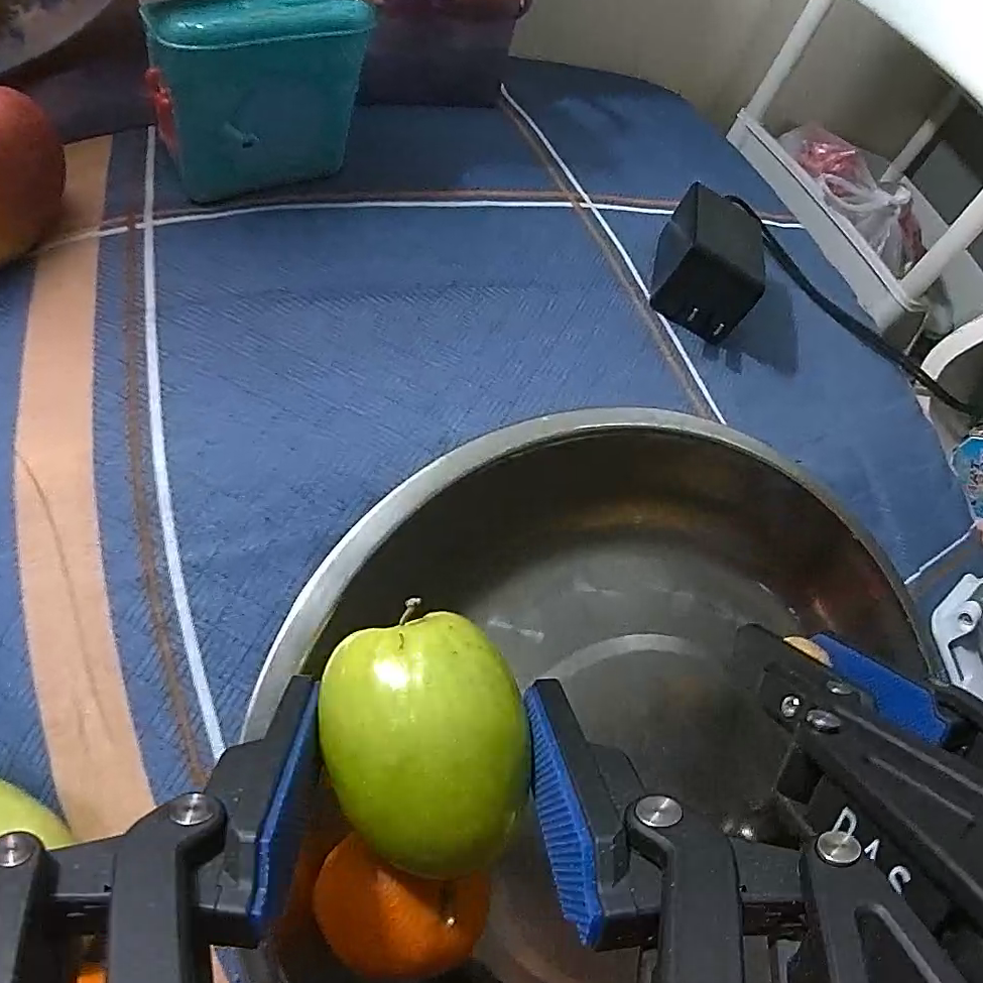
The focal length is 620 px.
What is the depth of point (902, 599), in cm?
16.8
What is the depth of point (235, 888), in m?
0.067
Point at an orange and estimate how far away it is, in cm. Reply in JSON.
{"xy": [386, 923], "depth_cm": 10.8}
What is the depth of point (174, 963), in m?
0.051
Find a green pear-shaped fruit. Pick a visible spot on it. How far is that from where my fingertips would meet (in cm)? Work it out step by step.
Where the fingertips would meet: at (414, 690), depth ≈ 13.1 cm
Green pear-shaped fruit: at (419, 713), depth ≈ 10.1 cm
Ahead = object depth - fingertip depth = 10.1 - 13.1 = -3.0 cm
Right of the fingertips ≈ 0.1 cm
Down from the fingertips ≈ -0.4 cm
Straight-line distance = sqrt(ahead^2 + right^2 + down^2) = sqrt((-3.0)^2 + 0.1^2 + (-0.4)^2) = 3.0 cm
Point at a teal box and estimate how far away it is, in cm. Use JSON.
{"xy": [257, 68], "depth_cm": 16.7}
